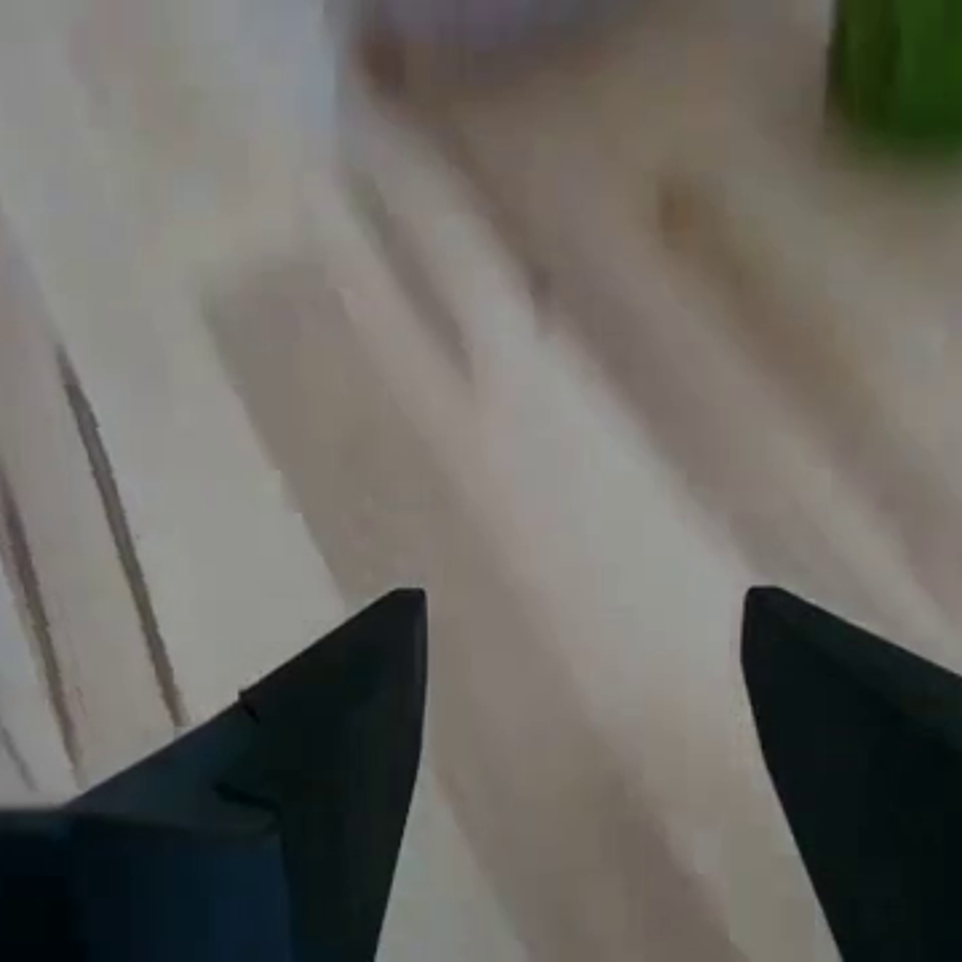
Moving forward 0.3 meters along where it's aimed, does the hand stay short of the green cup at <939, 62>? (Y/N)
N.
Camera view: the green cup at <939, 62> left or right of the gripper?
right
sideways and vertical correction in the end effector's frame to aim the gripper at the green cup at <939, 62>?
Right: 0.099 meters / up: 0.080 meters.
